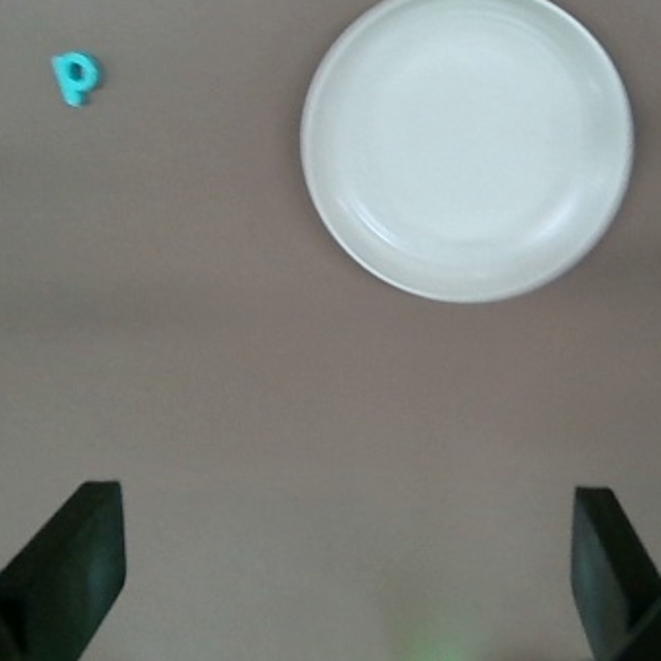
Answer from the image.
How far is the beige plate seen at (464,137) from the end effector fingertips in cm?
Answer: 34.0
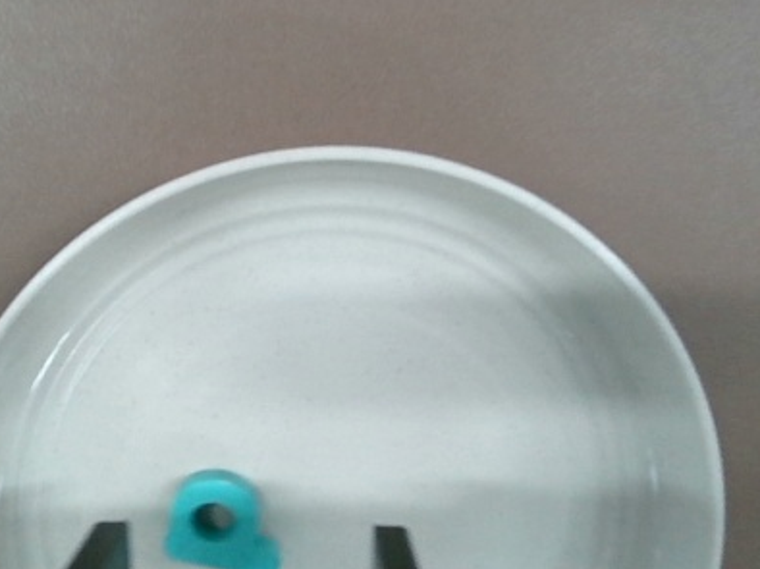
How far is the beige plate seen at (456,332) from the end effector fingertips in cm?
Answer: 7.9
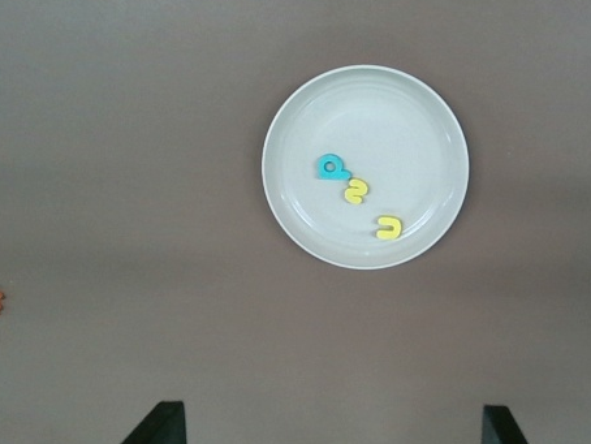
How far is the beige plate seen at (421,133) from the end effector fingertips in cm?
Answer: 36.3
